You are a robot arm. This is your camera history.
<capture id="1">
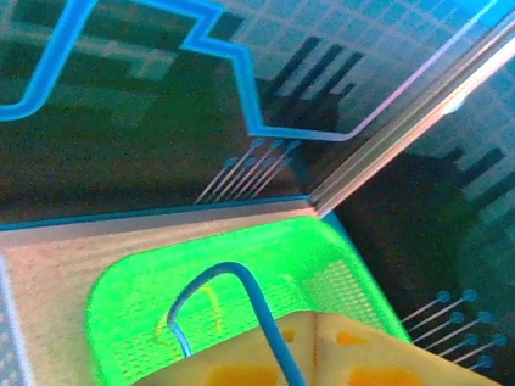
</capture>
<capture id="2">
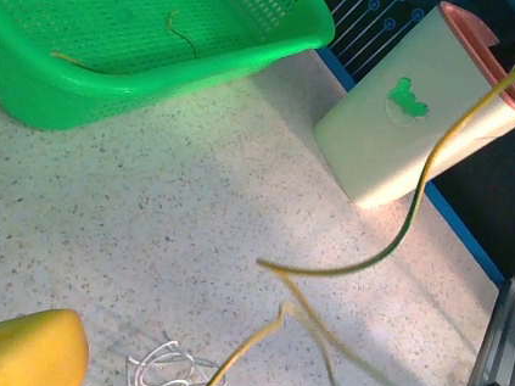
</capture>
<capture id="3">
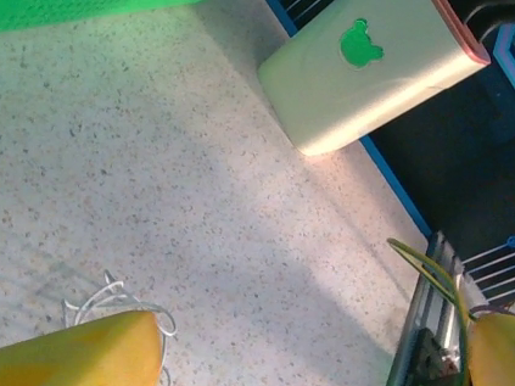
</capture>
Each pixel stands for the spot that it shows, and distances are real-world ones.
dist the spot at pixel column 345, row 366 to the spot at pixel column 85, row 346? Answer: 36.5 cm
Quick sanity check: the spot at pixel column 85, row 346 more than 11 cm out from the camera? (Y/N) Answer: N
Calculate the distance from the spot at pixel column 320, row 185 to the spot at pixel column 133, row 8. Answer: 25.5 cm
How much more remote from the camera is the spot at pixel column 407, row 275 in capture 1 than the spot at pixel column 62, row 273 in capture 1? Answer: 28.0 cm
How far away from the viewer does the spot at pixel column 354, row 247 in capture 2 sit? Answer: 49.2 cm
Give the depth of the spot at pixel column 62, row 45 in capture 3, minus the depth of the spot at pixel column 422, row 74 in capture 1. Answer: -31.2 cm
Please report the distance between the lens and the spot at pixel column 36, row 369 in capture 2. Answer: 8.6 cm
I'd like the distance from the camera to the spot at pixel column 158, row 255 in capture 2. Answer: 35.5 cm
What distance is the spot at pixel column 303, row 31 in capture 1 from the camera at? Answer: 46.1 cm
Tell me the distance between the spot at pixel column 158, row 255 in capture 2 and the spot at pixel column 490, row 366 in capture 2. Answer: 40.2 cm
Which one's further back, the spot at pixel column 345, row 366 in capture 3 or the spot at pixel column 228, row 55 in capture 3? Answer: the spot at pixel column 228, row 55 in capture 3
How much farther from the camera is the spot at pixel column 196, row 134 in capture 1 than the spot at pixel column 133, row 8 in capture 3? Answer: 14.3 cm
